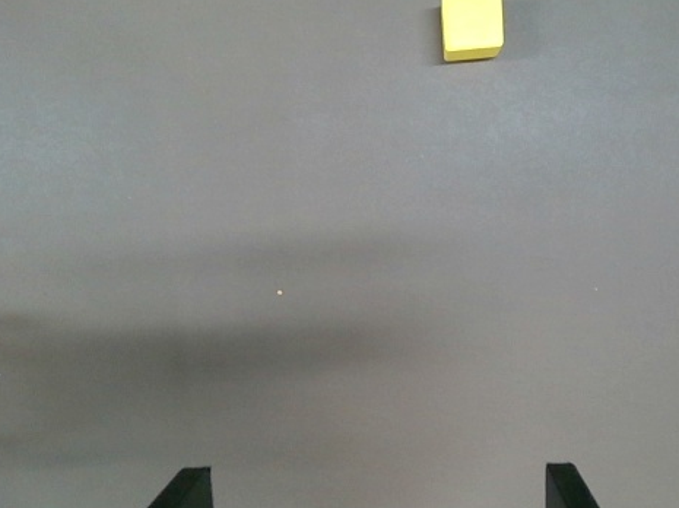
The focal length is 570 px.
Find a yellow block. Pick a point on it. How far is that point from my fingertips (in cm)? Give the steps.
Where the fingertips would meet: pixel (379, 475), depth ≈ 16.4 cm
Yellow block: pixel (473, 10), depth ≈ 46.7 cm
Ahead = object depth − fingertip depth = 46.7 − 16.4 = 30.3 cm
Right of the fingertips ≈ 5.8 cm
Down from the fingertips ≈ -27.4 cm
Distance = √(ahead² + right² + down²) = √(30.3² + 5.8² + (-27.4)²) = 41.3 cm
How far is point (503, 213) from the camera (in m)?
0.540
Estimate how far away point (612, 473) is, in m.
0.584
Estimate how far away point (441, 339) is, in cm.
56.5
